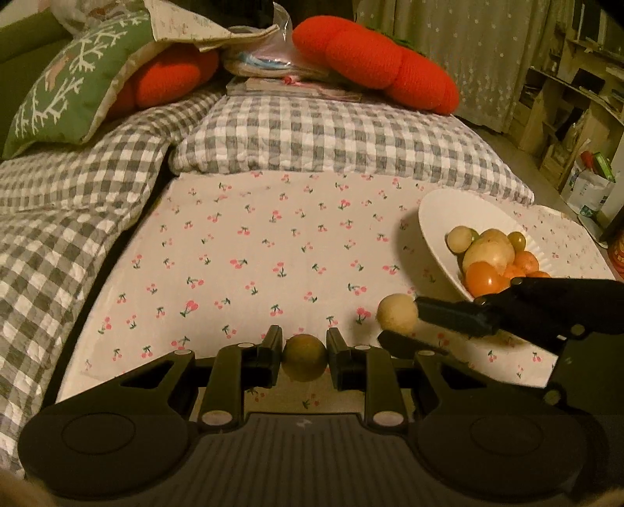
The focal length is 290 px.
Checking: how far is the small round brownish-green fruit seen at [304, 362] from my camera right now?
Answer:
roughly 0.128 metres
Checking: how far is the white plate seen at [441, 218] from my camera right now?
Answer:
roughly 0.280 metres
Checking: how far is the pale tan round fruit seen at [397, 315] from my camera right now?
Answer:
roughly 0.163 metres
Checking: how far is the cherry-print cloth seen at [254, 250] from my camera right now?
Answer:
roughly 0.288 metres
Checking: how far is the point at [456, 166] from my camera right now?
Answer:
roughly 0.380 metres
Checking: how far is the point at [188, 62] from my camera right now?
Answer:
roughly 0.405 metres
